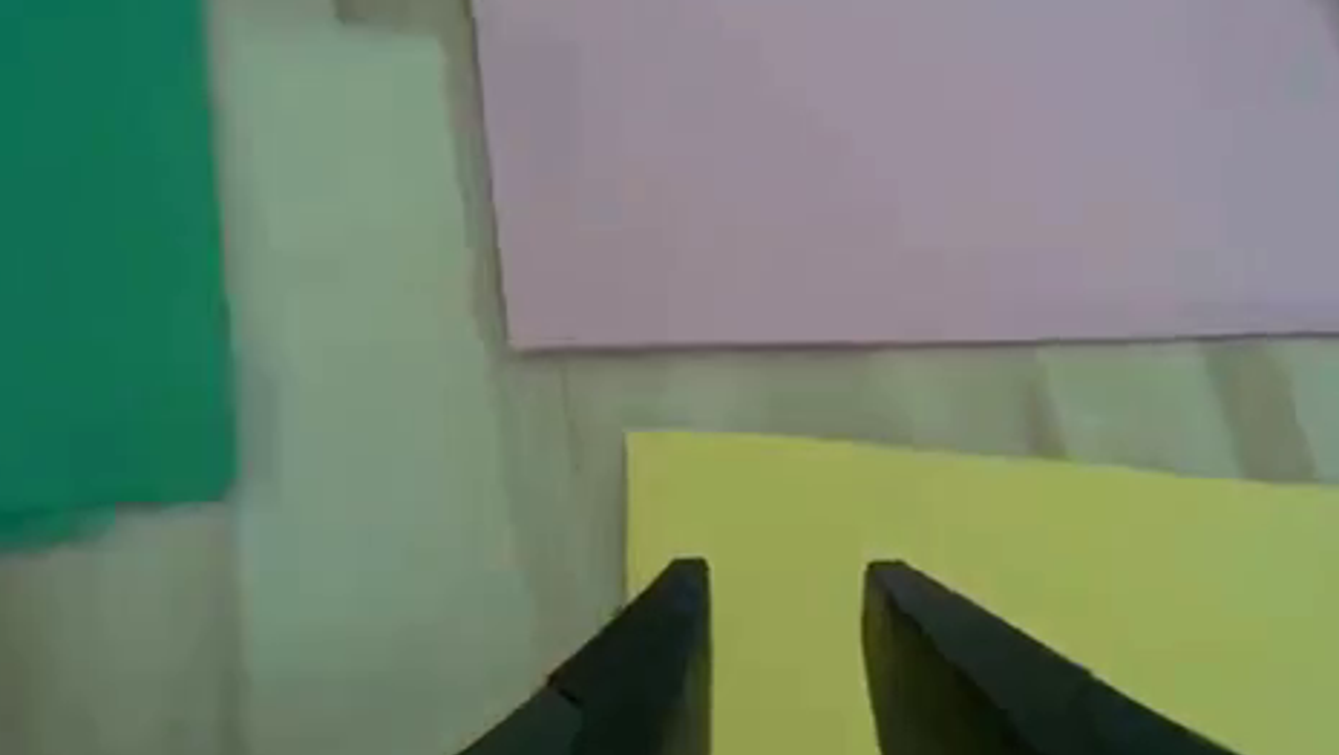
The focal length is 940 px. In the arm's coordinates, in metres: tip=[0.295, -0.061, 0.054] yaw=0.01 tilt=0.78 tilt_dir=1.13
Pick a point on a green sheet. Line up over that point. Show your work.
Green sheet: pixel (12, 404)
Going straight down, the gripper lands at: (628, 660)
Error right in the image ≈ -0.098 m
Error up in the image ≈ 0.033 m
Image right, in the arm's axes = (cos(yaw), sin(yaw)) = (cos(0.01), sin(0.01)) = (1.000, 0.010)
Image up, in the arm's axes = (-sin(yaw), cos(yaw)) = (-0.010, 1.000)
Move = error right * image right + error up * image up = -0.098 * (1.000, 0.010) + 0.033 * (-0.010, 1.000) = (-0.098, 0.032) m
Goal = tip + move = (0.295, -0.061) + (-0.098, 0.032) = (0.197, -0.029) m
Length of the move = sqrt((-0.098)^2 + 0.032^2) = 0.103 m
Lined up before the move (within 0.02 m)? 0.103 >= 0.02, so no
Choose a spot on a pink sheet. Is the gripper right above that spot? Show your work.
Pink sheet: pixel (865, 131)
Going straight down, the gripper lands at: (628, 660)
Error right in the image ≈ 0.052 m
Error up in the image ≈ 0.122 m
Image right, in the arm's axes = (cos(yaw), sin(yaw)) = (cos(0.01), sin(0.01)) = (1.000, 0.010)
Image up, in the arm's axes = (-sin(yaw), cos(yaw)) = (-0.010, 1.000)
Move = error right * image right + error up * image up = 0.052 * (1.000, 0.010) + 0.122 * (-0.010, 1.000) = (0.051, 0.123) m
Goal = tip + move = (0.295, -0.061) + (0.051, 0.123) = (0.346, 0.062) m
Length of the move = sqrt(0.051^2 + 0.123^2) = 0.133 m
Lined up (within 0.02 m)? 0.133 >= 0.02, so no
